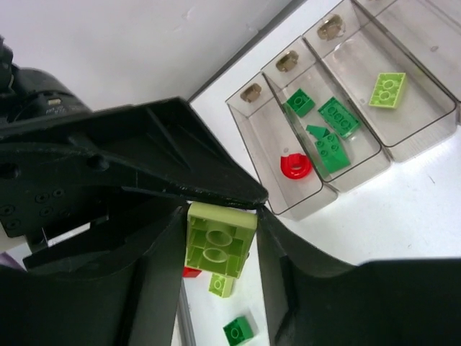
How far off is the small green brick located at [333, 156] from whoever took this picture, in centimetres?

About 39.0 cm

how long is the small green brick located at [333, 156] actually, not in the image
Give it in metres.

About 0.048 m

